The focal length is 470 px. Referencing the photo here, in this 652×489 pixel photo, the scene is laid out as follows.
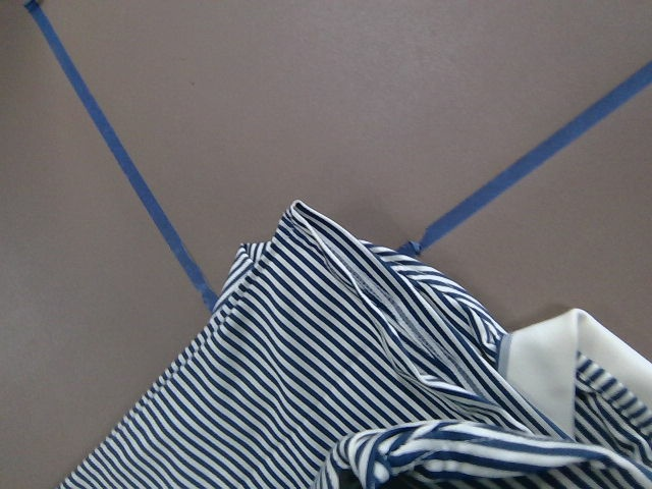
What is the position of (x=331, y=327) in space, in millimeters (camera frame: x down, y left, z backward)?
(49, -2, -273)

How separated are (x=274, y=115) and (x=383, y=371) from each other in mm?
178

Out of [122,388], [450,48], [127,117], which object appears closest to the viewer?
[450,48]

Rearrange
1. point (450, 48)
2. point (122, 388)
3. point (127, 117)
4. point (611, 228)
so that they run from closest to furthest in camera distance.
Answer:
point (611, 228)
point (450, 48)
point (122, 388)
point (127, 117)

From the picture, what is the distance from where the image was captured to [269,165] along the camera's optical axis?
1.020 feet

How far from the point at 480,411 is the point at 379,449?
0.061 m

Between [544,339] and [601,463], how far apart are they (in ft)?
0.198

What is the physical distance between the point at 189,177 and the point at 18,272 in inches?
6.17

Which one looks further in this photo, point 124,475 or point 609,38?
point 124,475

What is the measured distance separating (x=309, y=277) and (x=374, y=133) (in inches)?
3.89

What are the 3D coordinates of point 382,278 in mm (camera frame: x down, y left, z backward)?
(20, -31, -267)

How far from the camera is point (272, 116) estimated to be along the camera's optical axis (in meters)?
0.315

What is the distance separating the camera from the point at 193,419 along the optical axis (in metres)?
0.298

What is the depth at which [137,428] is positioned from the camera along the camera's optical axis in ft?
1.017

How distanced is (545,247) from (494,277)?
0.105 feet

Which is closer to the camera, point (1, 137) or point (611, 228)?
point (611, 228)

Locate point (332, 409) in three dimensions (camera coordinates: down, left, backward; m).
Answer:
(0.095, -0.003, -0.269)

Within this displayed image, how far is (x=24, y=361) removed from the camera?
0.343 m

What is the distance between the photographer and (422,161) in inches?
11.21

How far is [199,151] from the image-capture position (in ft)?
1.071

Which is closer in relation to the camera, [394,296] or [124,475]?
[394,296]

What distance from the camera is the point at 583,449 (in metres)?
0.213

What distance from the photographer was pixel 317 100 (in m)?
0.308
